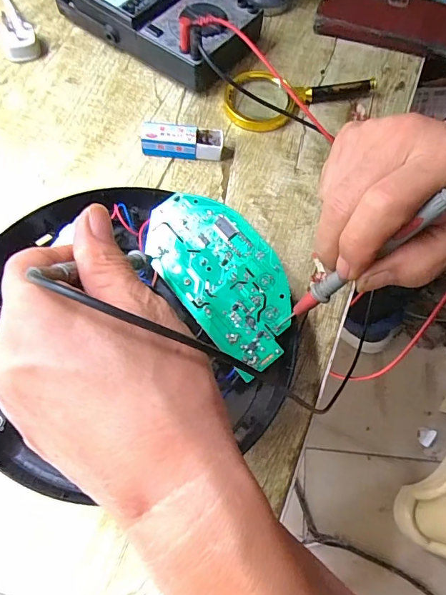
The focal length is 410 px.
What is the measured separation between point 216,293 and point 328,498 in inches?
22.33

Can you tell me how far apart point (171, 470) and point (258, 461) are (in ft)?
0.554

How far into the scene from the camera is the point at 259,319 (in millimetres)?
278

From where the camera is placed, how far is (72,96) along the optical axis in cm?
39.9

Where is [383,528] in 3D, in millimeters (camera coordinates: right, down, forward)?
(270, 387, 684)

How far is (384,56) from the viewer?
44.0 cm

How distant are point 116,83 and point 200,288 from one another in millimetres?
254

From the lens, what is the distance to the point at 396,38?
43.2 cm

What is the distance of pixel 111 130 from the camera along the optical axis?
1.262ft

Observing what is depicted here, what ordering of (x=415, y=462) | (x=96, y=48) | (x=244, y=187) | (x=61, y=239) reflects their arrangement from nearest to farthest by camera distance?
(x=61, y=239)
(x=244, y=187)
(x=96, y=48)
(x=415, y=462)

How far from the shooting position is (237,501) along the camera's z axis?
0.437 feet

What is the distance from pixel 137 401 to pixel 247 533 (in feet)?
0.179

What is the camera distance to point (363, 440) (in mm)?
751

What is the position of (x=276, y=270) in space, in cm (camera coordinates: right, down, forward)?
(3.8, -1.9, 28.6)

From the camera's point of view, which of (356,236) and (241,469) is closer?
(241,469)

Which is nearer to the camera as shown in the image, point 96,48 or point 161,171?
point 161,171

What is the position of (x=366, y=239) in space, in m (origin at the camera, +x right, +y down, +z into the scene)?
(0.071, -0.029, 0.199)

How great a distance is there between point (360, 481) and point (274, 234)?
0.563m

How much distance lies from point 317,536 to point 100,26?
77.4 cm

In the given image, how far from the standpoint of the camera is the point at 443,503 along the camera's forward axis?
62.4 centimetres

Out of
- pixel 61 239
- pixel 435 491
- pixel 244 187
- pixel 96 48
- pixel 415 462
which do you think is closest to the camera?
pixel 61 239

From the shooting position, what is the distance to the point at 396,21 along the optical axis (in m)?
0.442

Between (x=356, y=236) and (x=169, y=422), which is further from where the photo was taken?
(x=356, y=236)
